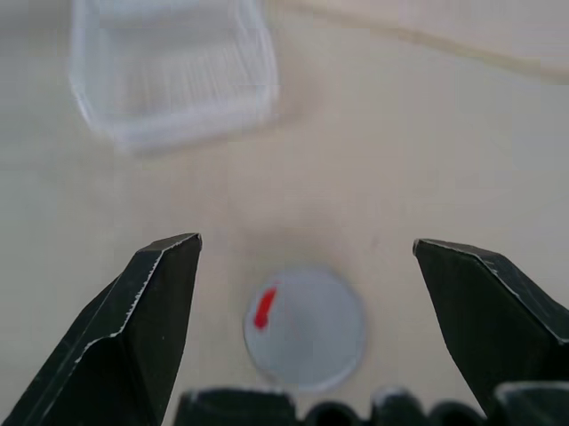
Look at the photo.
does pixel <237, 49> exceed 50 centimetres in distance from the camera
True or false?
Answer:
False
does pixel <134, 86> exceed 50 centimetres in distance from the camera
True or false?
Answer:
False
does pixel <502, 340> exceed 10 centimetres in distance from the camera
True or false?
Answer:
False
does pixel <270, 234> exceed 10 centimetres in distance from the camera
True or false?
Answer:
True
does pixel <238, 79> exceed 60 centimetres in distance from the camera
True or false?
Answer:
False
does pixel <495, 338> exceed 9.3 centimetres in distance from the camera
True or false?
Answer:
False
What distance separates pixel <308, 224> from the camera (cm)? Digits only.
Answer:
17.6
